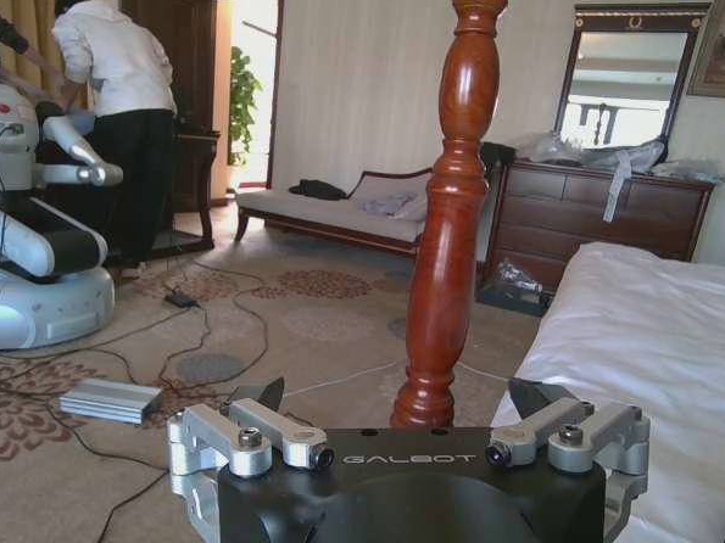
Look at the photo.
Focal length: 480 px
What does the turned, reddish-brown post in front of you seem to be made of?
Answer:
It seems to be made of polished wood.
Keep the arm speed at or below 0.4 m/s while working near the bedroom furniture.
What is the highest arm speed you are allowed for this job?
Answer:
0.4 m/s
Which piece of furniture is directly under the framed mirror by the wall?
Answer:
a dark wooden chest of drawers
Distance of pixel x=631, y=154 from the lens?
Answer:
2.75 m
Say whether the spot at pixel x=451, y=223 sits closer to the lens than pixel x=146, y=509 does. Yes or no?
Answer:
yes
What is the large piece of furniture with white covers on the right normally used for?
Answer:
sleeping or resting
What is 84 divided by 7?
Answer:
12
